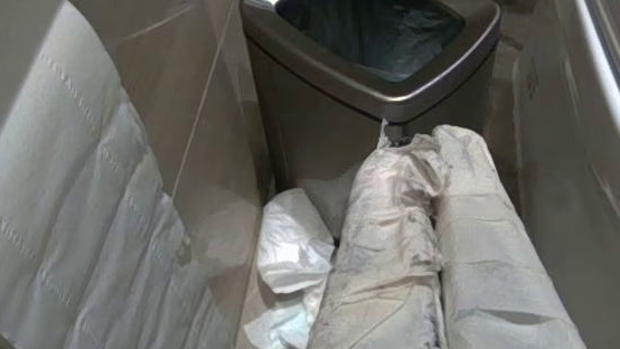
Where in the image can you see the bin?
(369, 48)

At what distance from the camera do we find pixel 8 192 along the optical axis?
0.738ft

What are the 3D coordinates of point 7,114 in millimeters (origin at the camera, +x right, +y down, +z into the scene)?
(-93, -18, 231)

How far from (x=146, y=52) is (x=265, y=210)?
1.233 ft

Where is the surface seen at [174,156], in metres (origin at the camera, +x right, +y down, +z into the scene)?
(-0.109, -0.015, 0.601)

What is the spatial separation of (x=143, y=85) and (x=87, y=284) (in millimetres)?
285

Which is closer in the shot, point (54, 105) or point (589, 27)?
point (54, 105)

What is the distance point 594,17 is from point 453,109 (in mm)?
207

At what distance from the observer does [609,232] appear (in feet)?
1.58

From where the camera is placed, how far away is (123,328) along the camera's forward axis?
0.983 feet

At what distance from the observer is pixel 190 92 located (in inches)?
24.90

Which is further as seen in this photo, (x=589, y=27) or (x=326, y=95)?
(x=326, y=95)

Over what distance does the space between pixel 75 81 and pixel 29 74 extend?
0.02m

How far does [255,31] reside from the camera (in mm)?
699

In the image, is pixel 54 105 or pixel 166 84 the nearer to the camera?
pixel 54 105

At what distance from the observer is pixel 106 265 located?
11.17 inches

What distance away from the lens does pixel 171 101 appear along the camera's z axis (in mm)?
590

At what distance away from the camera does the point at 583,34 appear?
493 millimetres
